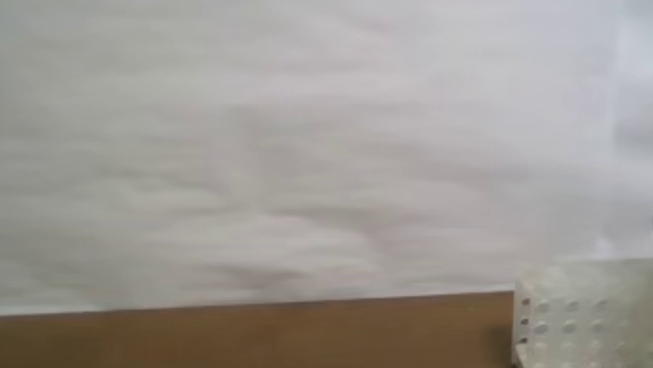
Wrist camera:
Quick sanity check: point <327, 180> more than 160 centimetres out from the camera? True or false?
false
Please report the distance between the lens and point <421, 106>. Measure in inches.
Maybe 25 inches.
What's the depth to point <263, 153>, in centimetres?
Maybe 65 centimetres.
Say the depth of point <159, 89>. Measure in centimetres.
Point <159, 89> sits about 63 centimetres away.
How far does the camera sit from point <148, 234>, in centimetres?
Around 67 centimetres.
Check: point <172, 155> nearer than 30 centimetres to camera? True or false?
false
